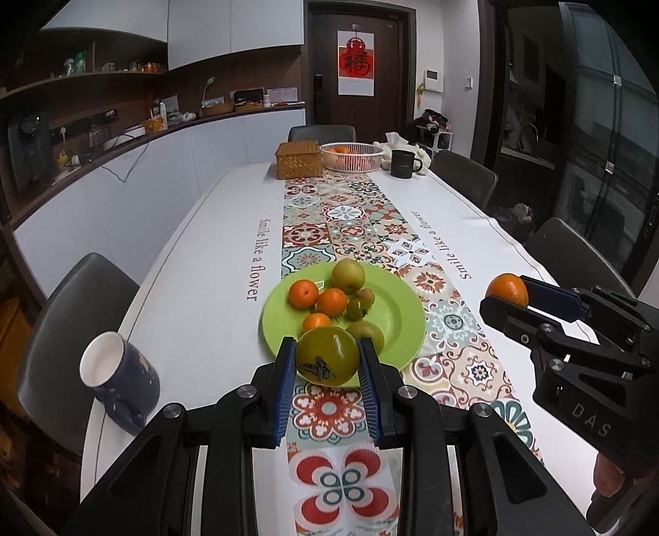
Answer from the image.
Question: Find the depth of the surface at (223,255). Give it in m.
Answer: 0.480m.

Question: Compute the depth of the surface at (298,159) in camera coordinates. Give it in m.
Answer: 0.784m.

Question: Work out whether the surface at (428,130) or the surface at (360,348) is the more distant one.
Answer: The surface at (428,130).

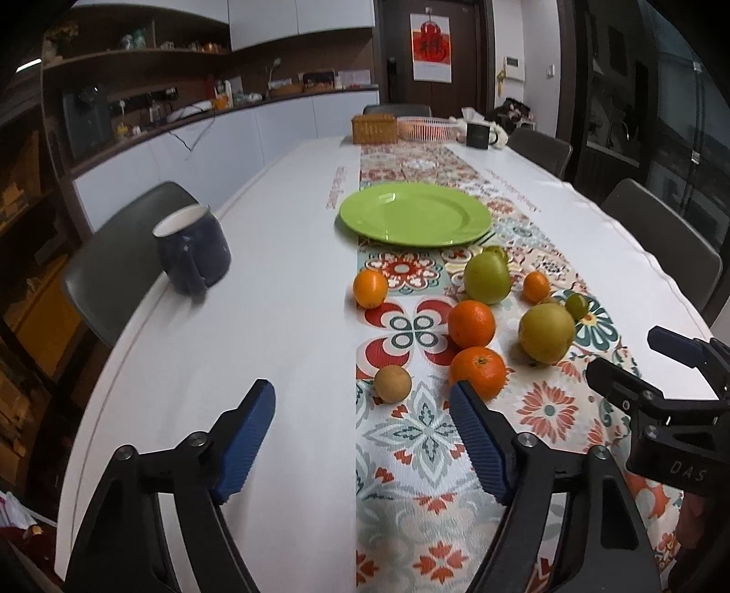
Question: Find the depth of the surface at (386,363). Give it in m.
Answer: 0.219m.

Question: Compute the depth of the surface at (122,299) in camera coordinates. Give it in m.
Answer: 0.303m.

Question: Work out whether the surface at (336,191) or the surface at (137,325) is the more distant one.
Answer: The surface at (336,191).

